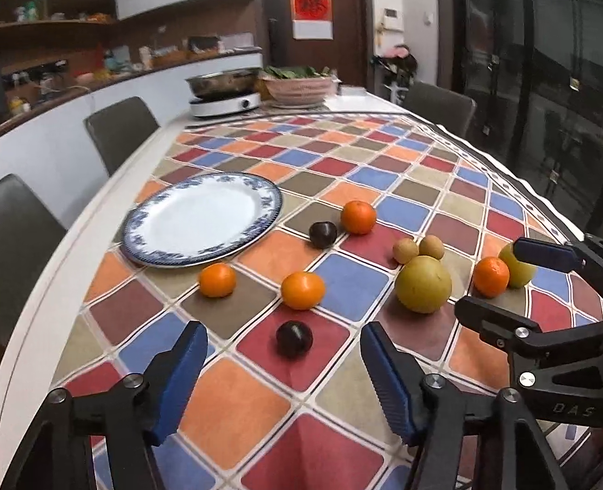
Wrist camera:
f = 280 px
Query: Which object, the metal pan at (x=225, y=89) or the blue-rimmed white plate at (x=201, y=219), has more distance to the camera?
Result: metal pan
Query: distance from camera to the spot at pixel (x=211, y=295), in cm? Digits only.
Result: 23.6
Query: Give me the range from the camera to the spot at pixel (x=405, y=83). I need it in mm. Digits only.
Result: 1904
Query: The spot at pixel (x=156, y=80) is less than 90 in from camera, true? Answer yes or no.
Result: yes
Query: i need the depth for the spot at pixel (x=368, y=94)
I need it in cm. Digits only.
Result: 113.6
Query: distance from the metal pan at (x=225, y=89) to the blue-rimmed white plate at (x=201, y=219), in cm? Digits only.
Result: 63.7
